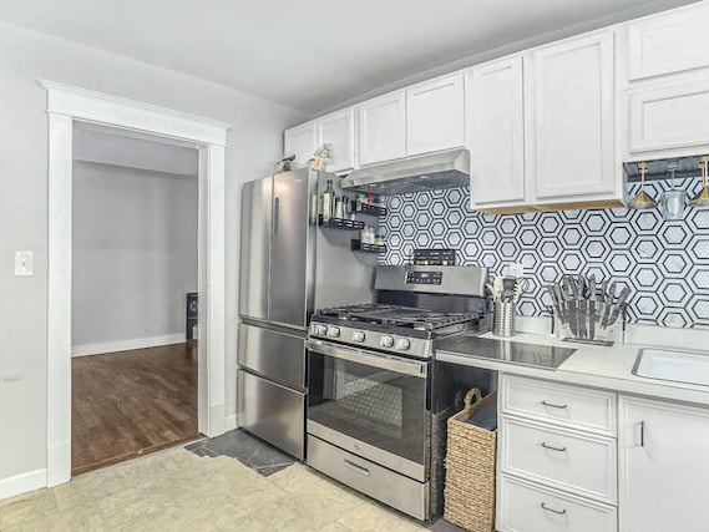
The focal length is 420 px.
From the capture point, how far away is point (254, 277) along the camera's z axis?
301 cm

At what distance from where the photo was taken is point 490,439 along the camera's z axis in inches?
74.0

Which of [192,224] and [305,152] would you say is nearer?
[305,152]

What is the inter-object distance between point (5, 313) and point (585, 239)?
10.2 feet

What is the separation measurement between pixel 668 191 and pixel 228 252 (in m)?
2.67

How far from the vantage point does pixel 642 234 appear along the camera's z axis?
2.08m

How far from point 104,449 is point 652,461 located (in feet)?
9.99

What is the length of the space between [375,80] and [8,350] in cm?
275

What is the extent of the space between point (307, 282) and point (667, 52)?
205 cm

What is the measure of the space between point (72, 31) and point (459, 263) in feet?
8.56

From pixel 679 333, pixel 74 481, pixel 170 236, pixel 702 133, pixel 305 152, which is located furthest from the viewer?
pixel 170 236

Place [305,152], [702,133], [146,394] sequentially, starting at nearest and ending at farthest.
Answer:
[702,133]
[305,152]
[146,394]

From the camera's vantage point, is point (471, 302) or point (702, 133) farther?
point (471, 302)

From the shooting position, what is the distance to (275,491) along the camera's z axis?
2.31 metres

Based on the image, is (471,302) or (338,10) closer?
(338,10)

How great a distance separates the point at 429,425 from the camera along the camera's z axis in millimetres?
1974

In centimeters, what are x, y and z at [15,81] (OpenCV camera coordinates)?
(-182, -99, 226)

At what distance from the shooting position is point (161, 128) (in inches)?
109

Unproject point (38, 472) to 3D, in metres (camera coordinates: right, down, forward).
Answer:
(-1.74, 1.14, 2.32)

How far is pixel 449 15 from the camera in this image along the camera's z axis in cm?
216

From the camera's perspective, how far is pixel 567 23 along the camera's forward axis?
7.28 feet

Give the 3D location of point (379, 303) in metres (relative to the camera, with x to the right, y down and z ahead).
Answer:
(0.18, 0.27, 3.04)

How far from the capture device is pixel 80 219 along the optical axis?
5448mm
